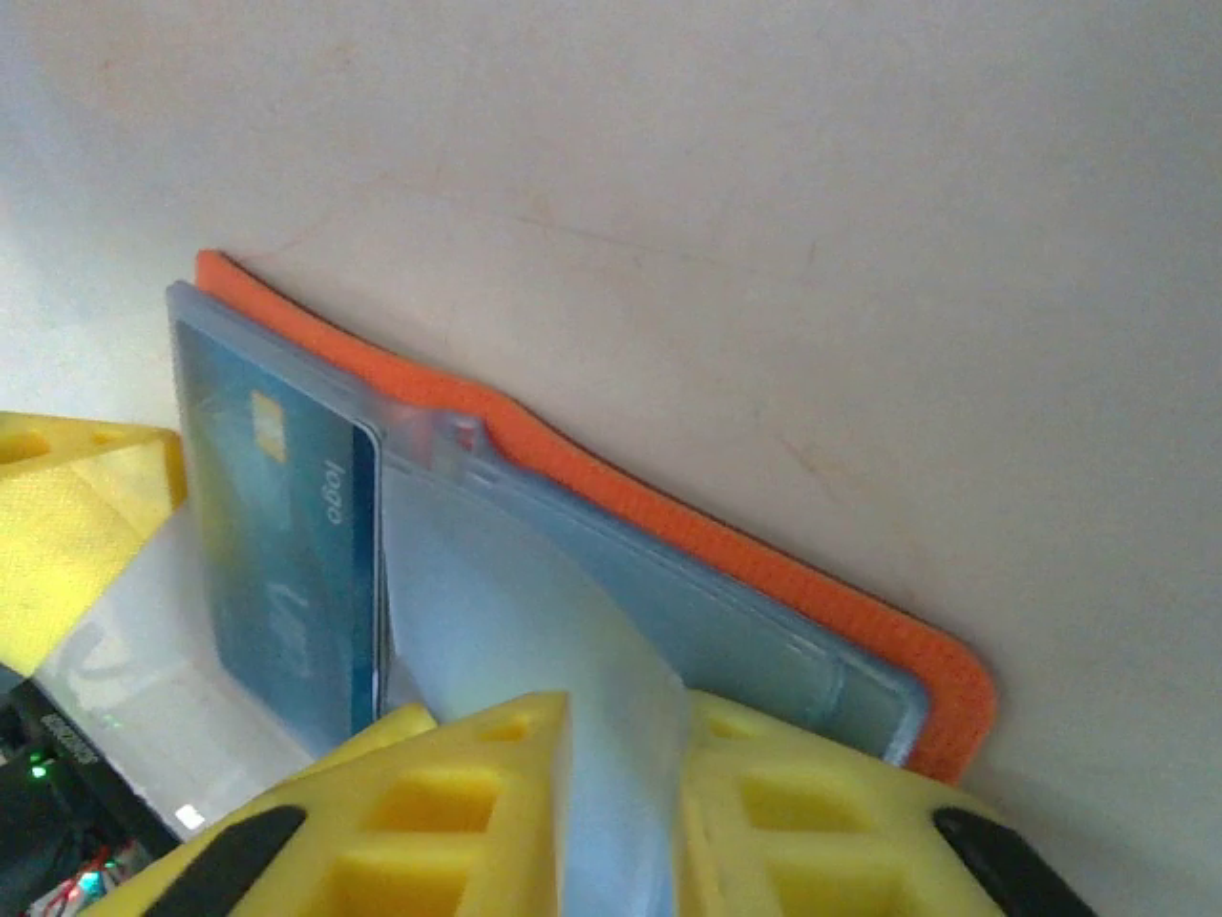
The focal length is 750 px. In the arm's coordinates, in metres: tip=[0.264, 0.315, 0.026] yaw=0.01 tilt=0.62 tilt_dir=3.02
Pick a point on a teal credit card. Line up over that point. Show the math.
Teal credit card: at (281, 467)
Going straight down, the gripper lands at: (640, 704)
Error right in the image ≈ -0.069 m
Error up in the image ≈ 0.018 m
Image right, in the arm's axes = (cos(yaw), sin(yaw)) = (cos(0.01), sin(0.01)) = (1.000, 0.010)
Image up, in the arm's axes = (-sin(yaw), cos(yaw)) = (-0.010, 1.000)
Move = error right × image right + error up × image up = -0.069 × (1.000, 0.010) + 0.018 × (-0.010, 1.000) = (-0.069, 0.017) m
Target = tip + move = (0.264, 0.315) + (-0.069, 0.017) = (0.195, 0.332) m
Length of the move = √((-0.069)² + 0.017²) = 0.071 m
Lined up already (within 0.02 m)? 0.071 ≥ 0.02, so no
